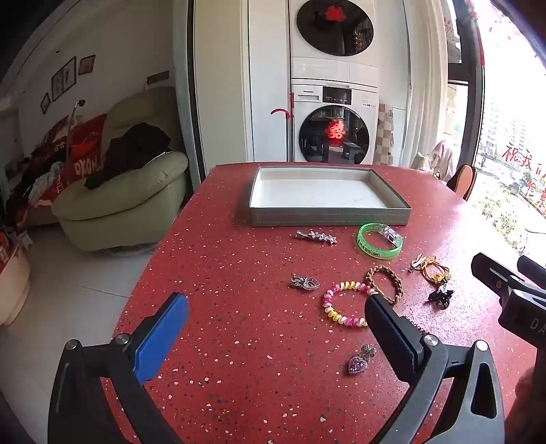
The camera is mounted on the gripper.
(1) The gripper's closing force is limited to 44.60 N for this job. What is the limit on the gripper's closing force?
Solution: 44.60 N
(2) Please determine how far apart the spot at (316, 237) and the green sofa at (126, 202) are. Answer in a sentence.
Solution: The 3D distance between the spot at (316, 237) and the green sofa at (126, 202) comes to 97.1 cm.
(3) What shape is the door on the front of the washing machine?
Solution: Round
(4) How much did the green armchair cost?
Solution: Can't tell from the photo.
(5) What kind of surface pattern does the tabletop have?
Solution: The tabletop is covered in fine speckles.
